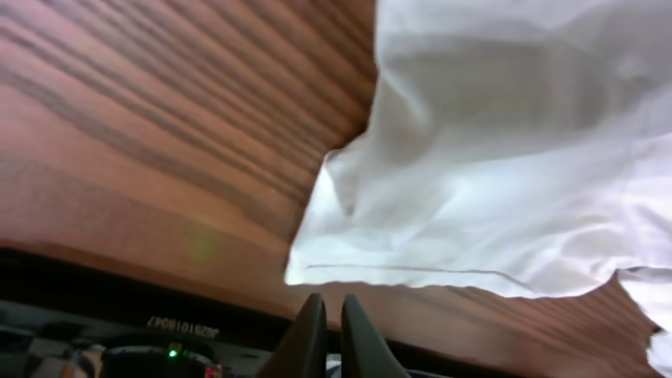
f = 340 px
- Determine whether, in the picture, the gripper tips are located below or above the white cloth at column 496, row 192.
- below
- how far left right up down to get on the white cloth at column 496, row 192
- right: 2.9 inches / up: 0.1 inches
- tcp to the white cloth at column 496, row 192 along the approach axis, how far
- roughly 2.7 inches
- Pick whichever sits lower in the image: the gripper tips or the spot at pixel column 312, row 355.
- the spot at pixel column 312, row 355
